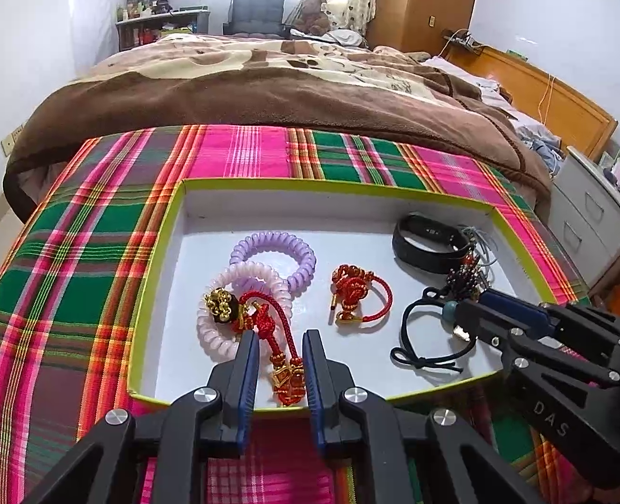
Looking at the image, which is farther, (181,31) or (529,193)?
(181,31)

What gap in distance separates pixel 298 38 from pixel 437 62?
1.126 metres

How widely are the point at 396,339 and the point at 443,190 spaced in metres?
0.211

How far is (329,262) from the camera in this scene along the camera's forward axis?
19.9cm

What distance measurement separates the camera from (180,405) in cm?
6.9

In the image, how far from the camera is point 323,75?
0.778 meters

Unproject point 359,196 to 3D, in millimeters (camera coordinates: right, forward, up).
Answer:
(39, 221, 42)

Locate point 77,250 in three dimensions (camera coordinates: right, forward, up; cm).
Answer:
(-17.0, 16.7, 0.3)

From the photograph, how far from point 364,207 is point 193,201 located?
0.129 meters

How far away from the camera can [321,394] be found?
8.0 cm

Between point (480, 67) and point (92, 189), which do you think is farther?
point (480, 67)

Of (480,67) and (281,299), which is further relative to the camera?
(480,67)

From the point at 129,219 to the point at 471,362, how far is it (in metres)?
0.269

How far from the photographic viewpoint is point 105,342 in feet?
0.426

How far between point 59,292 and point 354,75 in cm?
100.9

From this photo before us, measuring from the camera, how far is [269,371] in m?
0.140

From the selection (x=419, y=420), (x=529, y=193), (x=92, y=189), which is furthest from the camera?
(x=529, y=193)

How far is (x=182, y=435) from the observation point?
0.189ft

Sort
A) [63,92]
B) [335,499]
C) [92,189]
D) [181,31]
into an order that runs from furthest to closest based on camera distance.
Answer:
[181,31]
[63,92]
[92,189]
[335,499]

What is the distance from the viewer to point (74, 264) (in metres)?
0.158

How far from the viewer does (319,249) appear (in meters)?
0.205

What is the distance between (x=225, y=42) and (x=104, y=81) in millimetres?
798

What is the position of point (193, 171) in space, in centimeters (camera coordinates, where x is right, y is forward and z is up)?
(-10.8, 25.2, 7.6)
